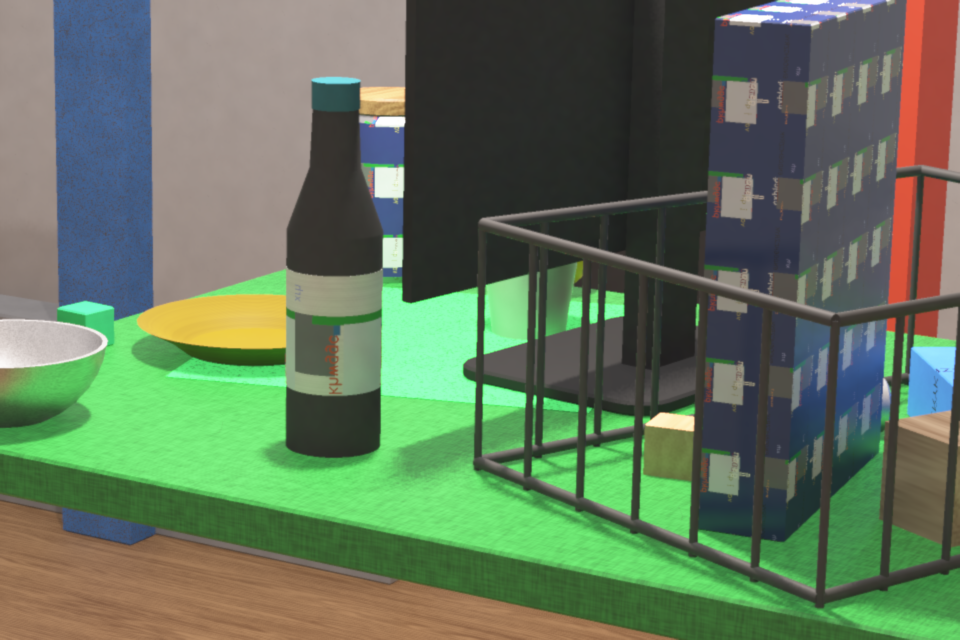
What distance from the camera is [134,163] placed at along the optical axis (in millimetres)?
3536

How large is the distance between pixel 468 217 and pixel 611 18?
19.0cm

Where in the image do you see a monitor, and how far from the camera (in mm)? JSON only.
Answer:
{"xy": [561, 143], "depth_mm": 1622}

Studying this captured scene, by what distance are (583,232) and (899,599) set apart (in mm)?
454

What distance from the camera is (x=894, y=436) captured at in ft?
4.184

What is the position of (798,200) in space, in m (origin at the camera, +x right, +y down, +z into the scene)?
(0.173, -0.065, 1.326)

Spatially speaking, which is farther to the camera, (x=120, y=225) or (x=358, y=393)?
(x=120, y=225)

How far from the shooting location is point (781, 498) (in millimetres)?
1365

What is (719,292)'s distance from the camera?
129.6 cm

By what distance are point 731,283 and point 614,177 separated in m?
0.338

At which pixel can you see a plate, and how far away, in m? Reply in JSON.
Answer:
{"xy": [223, 328], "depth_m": 1.817}

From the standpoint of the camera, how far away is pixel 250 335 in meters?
1.801

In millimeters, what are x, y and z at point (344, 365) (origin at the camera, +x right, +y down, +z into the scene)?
(-83, 28, 1501)

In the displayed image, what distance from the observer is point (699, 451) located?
1.329 m

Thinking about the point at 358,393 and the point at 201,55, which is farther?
the point at 201,55

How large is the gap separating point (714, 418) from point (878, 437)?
211mm

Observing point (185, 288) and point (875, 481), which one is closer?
point (875, 481)

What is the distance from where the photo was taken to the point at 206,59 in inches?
192.63

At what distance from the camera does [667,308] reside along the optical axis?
170.7 cm
